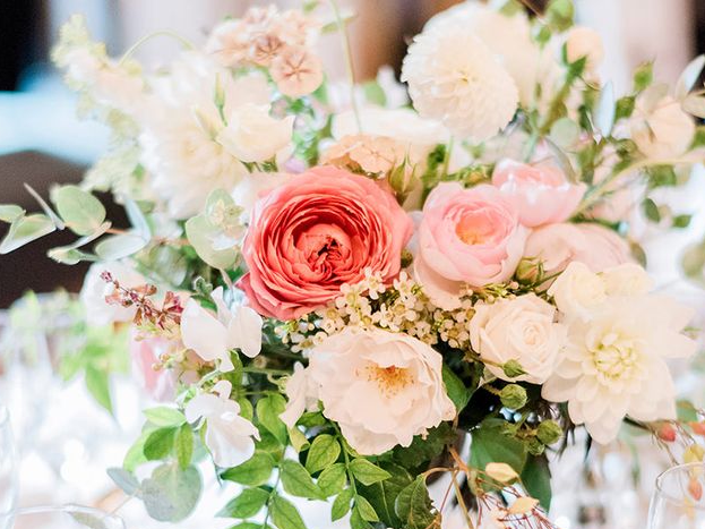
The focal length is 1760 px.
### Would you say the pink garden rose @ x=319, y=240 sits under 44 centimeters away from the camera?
No

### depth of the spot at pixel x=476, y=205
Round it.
The estimated depth of the spot at pixel x=476, y=205 from the camera is 91 centimeters.

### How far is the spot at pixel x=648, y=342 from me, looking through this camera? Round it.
From where the picture was taken, the spot at pixel x=648, y=342 is about 90 centimeters away.

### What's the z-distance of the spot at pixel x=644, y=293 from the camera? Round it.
From the lens, the spot at pixel x=644, y=293 is about 91 centimeters away.

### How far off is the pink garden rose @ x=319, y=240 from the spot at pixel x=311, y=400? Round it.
The straight-line distance between the spot at pixel x=311, y=400 and the pink garden rose @ x=319, y=240 is 8 centimeters.

